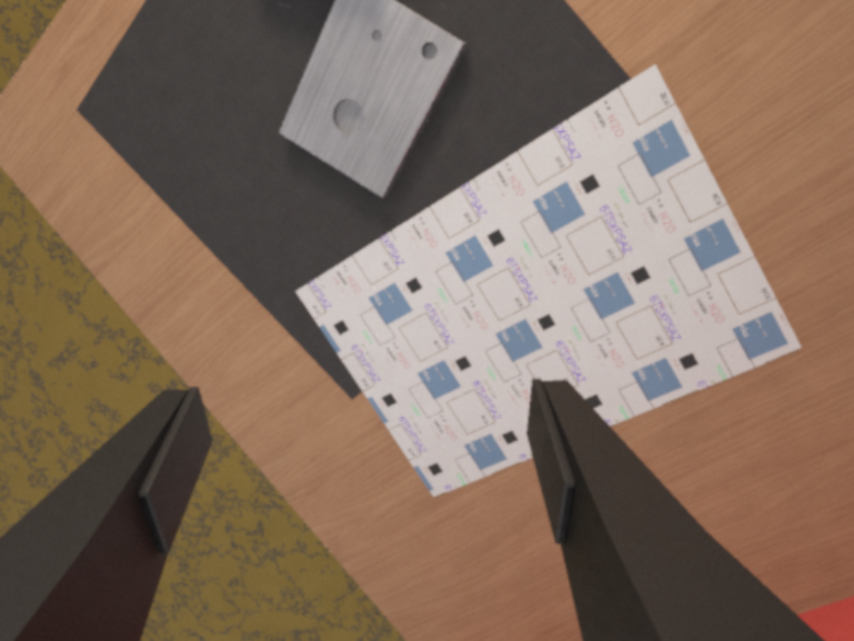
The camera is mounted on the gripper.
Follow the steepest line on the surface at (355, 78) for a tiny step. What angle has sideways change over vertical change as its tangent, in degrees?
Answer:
Around 90°.
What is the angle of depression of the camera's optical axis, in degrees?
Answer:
Around 67°.
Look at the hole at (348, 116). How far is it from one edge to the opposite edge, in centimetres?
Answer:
Around 2.3 cm.
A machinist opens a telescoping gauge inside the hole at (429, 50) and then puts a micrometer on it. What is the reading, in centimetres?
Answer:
Around 1.0 cm.
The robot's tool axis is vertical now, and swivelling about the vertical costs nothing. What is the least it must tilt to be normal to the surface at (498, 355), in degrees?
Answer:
Around 0°.
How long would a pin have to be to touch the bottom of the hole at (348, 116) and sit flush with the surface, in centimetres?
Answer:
Around 0.6 cm.
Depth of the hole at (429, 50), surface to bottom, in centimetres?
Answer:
Around 0.9 cm.
